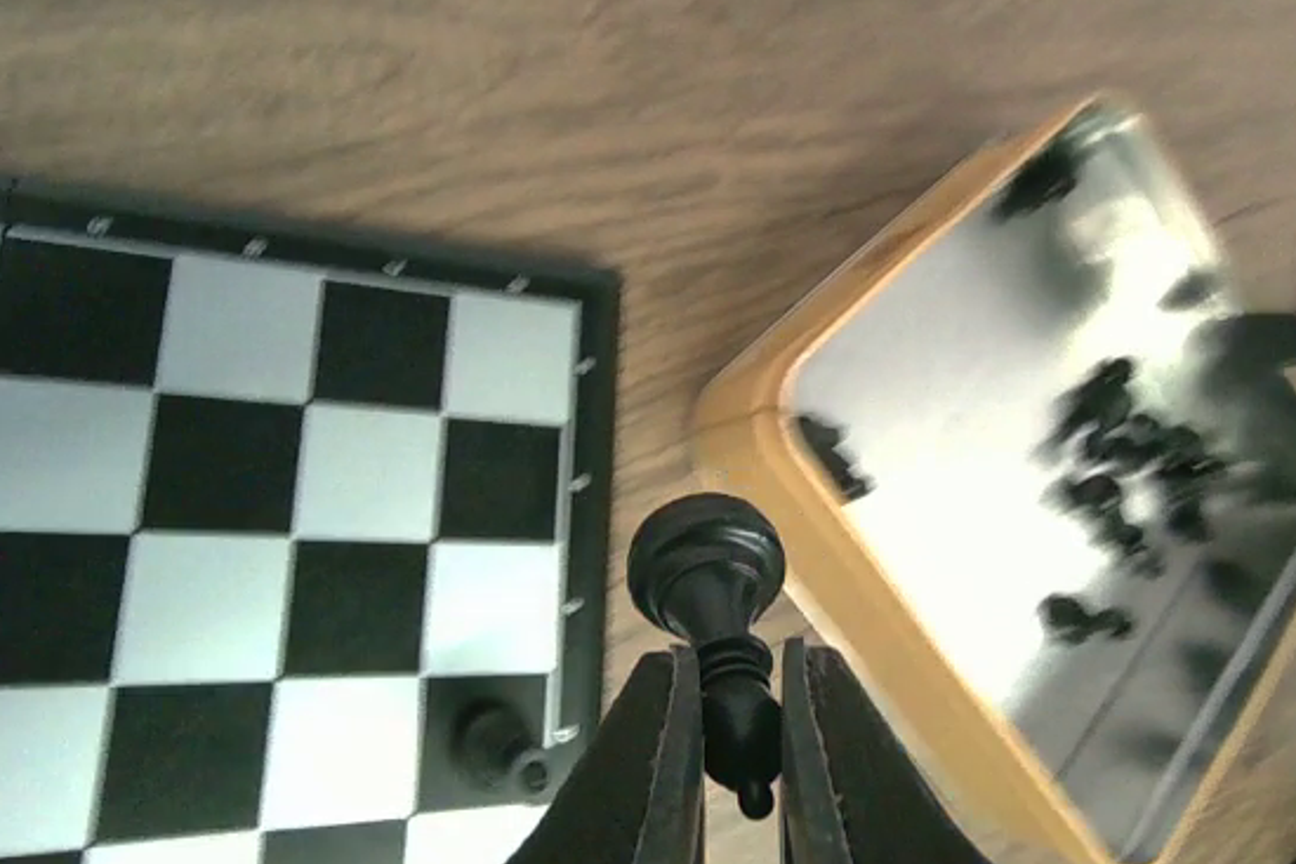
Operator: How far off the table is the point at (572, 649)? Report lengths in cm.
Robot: ~1.7 cm
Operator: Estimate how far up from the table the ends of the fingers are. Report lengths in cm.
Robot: ~16.7 cm
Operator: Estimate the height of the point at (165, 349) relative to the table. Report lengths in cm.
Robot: ~1.7 cm
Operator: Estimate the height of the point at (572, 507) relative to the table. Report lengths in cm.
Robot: ~1.7 cm
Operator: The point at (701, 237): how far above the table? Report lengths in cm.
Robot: ~0.0 cm
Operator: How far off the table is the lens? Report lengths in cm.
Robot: ~25.6 cm
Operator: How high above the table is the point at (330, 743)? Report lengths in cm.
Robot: ~1.7 cm
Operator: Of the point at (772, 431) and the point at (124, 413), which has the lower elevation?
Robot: the point at (124, 413)
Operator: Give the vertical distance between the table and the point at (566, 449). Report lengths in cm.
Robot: ~1.7 cm
